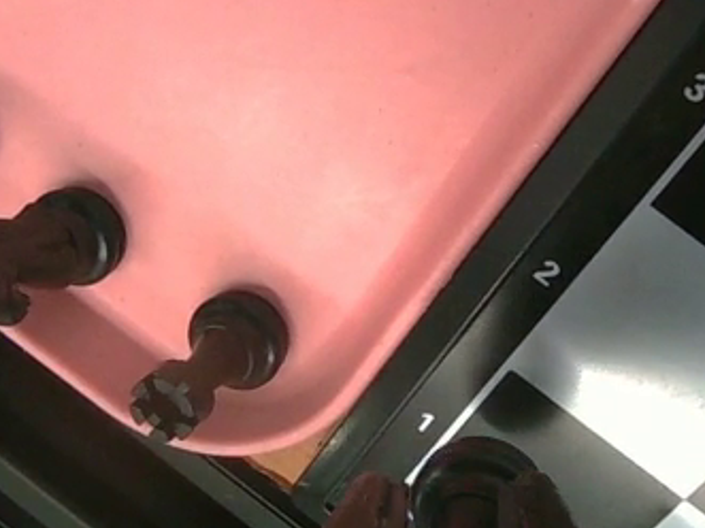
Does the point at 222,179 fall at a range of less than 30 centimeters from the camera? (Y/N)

Y

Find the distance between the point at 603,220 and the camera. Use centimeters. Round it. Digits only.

11

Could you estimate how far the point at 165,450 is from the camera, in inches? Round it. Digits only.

8

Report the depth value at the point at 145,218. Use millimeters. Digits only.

150

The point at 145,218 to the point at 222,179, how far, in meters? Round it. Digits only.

0.02

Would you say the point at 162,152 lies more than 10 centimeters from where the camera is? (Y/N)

Y

